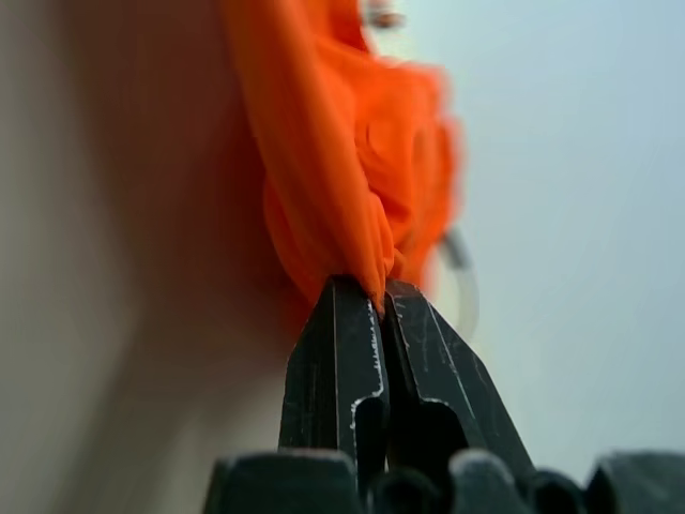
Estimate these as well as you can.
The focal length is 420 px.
In this image, the depth of the spot at (245, 496) is roughly 4.6 centimetres.
The spot at (320, 376) sits 6.4 centimetres from the camera.
Measured from the camera, the spot at (367, 276) is 7.8 centimetres away.
The Euclidean distance from the spot at (320, 376) to the spot at (392, 199) measures 6.2 centimetres.
Of the spot at (392, 225) and the spot at (361, 320), the one with the larger depth is the spot at (392, 225).
The spot at (392, 199) appears at a camera distance of 11.3 centimetres.
From where the picture was taken, the spot at (324, 266) is about 8.5 centimetres away.
